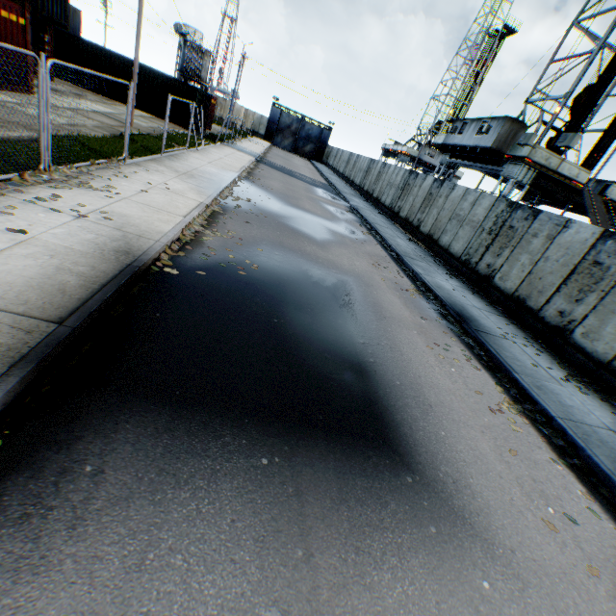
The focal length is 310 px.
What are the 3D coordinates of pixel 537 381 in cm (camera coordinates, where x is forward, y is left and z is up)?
(671, -500, -161)

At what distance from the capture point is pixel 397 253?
13.3 meters

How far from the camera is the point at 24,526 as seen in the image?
6.74 ft

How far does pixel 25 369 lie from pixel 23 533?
4.51 feet

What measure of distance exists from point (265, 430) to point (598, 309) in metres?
9.47

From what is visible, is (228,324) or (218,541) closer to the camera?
(218,541)

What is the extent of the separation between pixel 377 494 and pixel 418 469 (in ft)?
2.50

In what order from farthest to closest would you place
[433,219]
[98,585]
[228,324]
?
1. [433,219]
2. [228,324]
3. [98,585]

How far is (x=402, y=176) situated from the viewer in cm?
2247

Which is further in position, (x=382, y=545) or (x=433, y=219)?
(x=433, y=219)

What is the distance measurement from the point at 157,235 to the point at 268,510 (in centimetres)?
539

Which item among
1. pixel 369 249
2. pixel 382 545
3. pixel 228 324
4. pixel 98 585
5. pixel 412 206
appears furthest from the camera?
pixel 412 206

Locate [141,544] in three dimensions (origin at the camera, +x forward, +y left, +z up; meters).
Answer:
(2.19, 1.18, -1.68)

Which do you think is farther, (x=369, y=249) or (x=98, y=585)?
(x=369, y=249)

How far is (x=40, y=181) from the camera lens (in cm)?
613

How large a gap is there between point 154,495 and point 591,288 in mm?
10936

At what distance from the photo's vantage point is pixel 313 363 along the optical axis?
472 centimetres

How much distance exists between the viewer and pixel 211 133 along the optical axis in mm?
29438

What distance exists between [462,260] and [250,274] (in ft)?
35.8

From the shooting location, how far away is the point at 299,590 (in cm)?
229

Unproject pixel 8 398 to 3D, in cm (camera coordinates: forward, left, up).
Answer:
(260, 253, -77)

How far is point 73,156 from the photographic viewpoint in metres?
8.62

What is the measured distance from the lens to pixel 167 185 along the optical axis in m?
9.36
